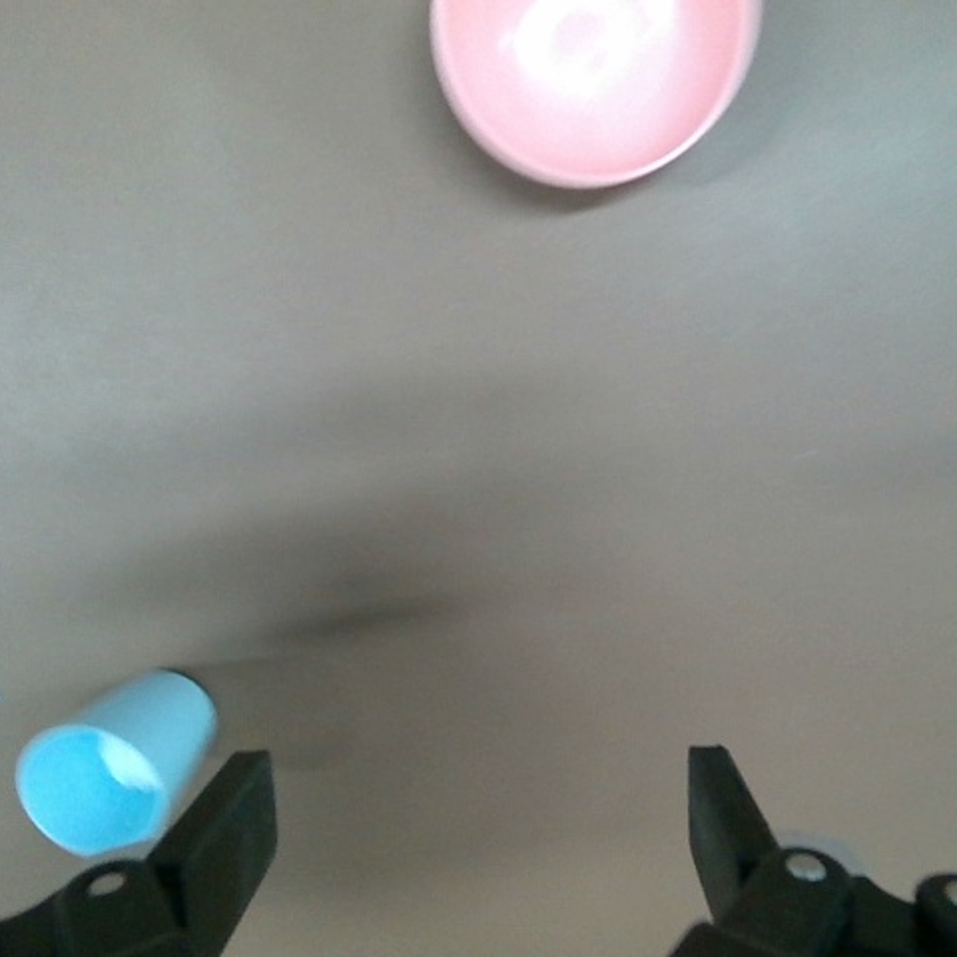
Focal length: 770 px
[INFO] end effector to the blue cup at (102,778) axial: 25.6cm
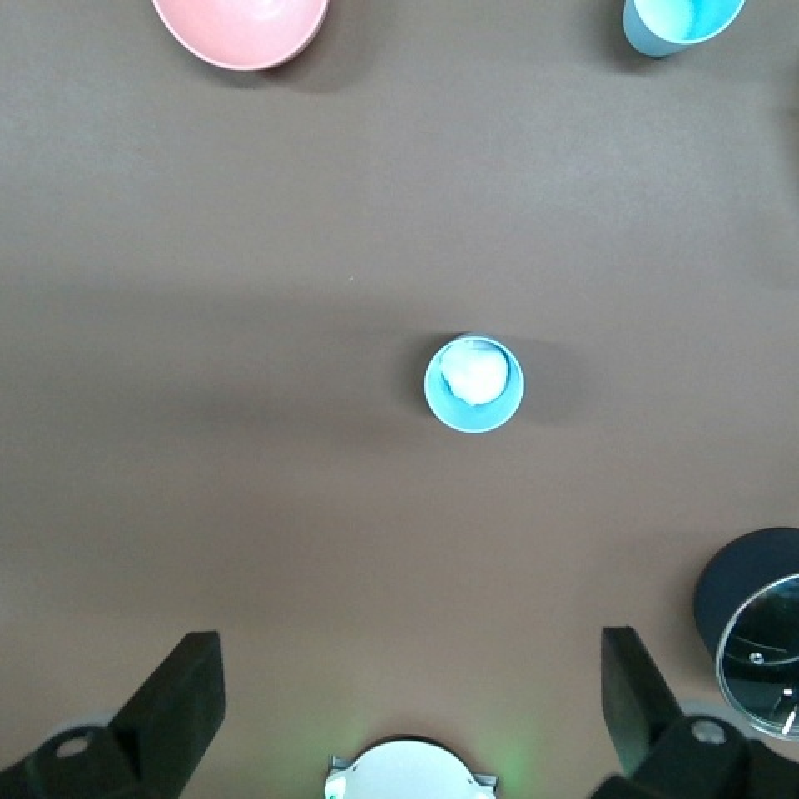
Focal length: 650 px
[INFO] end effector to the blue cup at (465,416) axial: 39.3cm
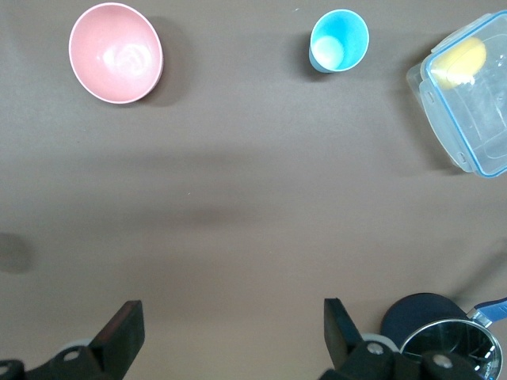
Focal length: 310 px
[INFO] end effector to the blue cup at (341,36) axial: 32.3cm
